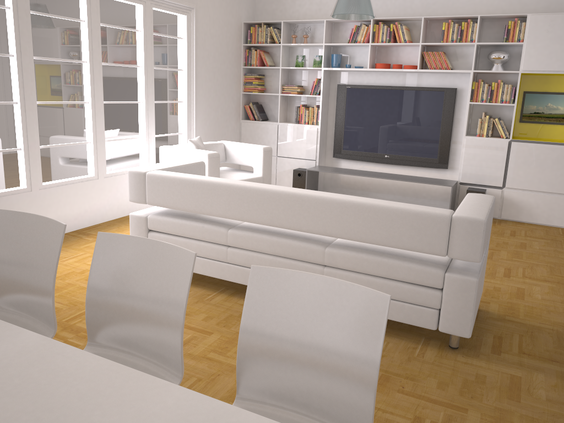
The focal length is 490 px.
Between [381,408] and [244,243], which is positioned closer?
[381,408]

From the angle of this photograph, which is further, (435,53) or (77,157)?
(435,53)

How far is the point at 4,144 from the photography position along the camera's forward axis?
430 centimetres

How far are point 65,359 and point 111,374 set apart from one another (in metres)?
0.17

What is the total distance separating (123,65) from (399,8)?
12.3ft

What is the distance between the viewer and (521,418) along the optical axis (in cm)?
236

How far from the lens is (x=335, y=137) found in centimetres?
725

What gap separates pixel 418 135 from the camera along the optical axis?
6706mm

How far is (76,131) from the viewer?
16.3 feet

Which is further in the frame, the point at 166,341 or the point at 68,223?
the point at 68,223

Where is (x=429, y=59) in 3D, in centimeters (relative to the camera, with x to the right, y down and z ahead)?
(191, -184, 632)

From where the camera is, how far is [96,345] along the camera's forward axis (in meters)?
1.95

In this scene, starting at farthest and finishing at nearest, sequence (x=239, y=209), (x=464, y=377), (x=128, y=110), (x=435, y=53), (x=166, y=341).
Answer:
(x=435, y=53) > (x=128, y=110) > (x=239, y=209) > (x=464, y=377) > (x=166, y=341)

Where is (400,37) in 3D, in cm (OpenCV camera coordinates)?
(156, -216, 646)

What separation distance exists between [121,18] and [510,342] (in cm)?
484

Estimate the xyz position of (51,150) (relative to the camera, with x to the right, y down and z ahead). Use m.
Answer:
(-2.24, -0.50, 4.74)

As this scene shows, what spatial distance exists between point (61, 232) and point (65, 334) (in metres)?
1.24

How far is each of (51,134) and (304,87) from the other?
3.87 metres

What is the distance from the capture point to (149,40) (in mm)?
5659

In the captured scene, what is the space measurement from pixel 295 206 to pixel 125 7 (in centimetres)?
352

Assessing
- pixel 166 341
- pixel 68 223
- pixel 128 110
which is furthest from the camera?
pixel 128 110

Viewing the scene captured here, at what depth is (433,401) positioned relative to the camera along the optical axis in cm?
246

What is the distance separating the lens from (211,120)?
6982 millimetres
